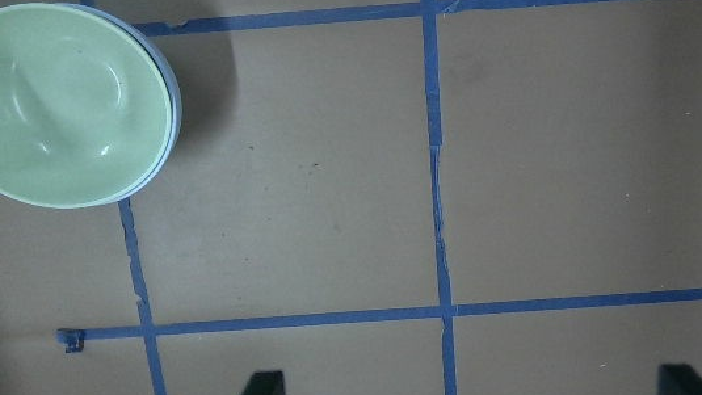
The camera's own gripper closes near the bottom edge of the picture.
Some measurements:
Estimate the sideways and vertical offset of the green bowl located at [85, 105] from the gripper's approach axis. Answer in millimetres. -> You'd move 256 mm left and 67 mm up.
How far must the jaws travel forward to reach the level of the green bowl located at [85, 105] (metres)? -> 0.29 m.
